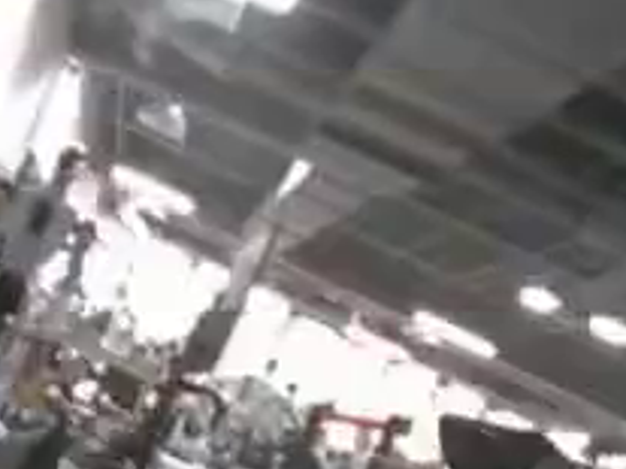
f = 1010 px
Operator: Which one is closer to the lens, the spot at <548, 25> or the spot at <107, 55>, in this image?
[A] the spot at <548, 25>
[B] the spot at <107, 55>
Robot: A
Operator: How far into the scene is the spot at <185, 140>, counting from the camera?
[A] 34.3 feet
[B] 17.0 feet
Robot: A
Operator: Range to the spot at <207, 177>?
[A] 34.2 feet
[B] 20.0 feet
[C] 11.7 feet
[D] 58.6 feet
Robot: A
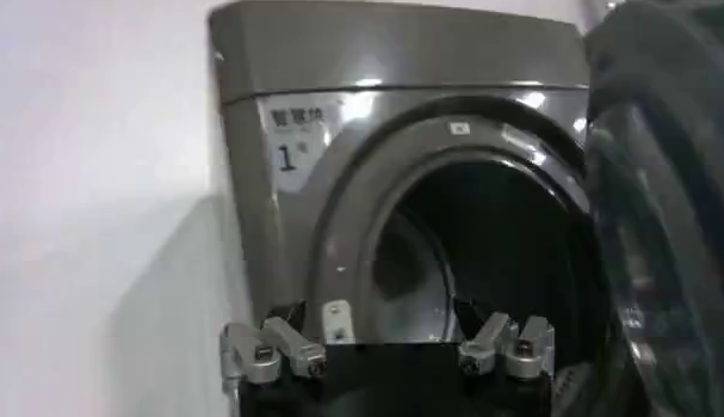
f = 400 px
Operator: Which one is closer to the lens, the spot at <94, 224> or the spot at <586, 336>, in this image?
[A] the spot at <586, 336>
[B] the spot at <94, 224>
Robot: A
Operator: How far into the scene is the spot at <363, 227>, counting from the camera?
[A] 1.6 feet
[B] 7.7 feet
[C] 3.6 feet
Robot: A
Operator: Range to the spot at <358, 286>?
[A] 0.8 feet
[B] 1.6 feet
[C] 0.4 feet
[D] 3.1 feet
Robot: B
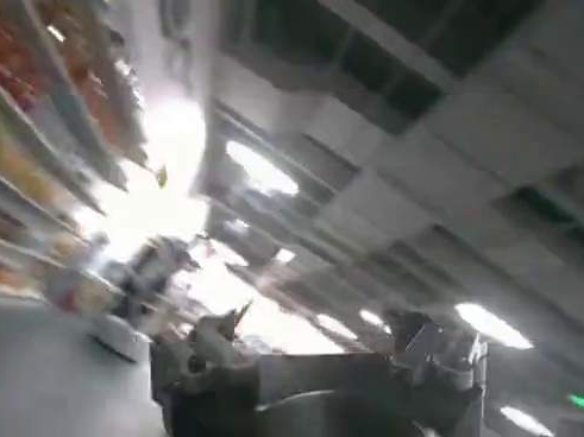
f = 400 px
Operator: Which one is closer to the lens, the spot at <54, 270> or the spot at <246, 70>, in this image?
[A] the spot at <246, 70>
[B] the spot at <54, 270>
Robot: B
Operator: How far into the scene is the spot at <16, 221>, counting from the camera?
[A] 9.6 feet
[B] 6.2 feet
Robot: A
Operator: Range to the spot at <0, 286>?
[A] 10.7 feet
[B] 18.5 feet
Robot: A
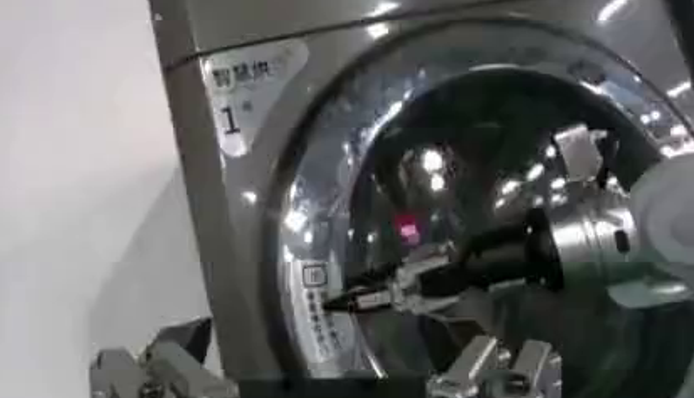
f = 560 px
Operator: Which one is closer to the lens, the spot at <604, 351> or the spot at <51, 136>, in this image?
[A] the spot at <51, 136>
[B] the spot at <604, 351>
Robot: B
Operator: How far into the scene is the spot at <316, 0>, counting from the camera?
[A] 5.4 feet
[B] 2.2 feet
[C] 1.4 feet
[D] 3.4 feet
Robot: B
Operator: Range to the spot at <367, 59>?
[A] 3.1 feet
[B] 2.1 feet
Robot: B
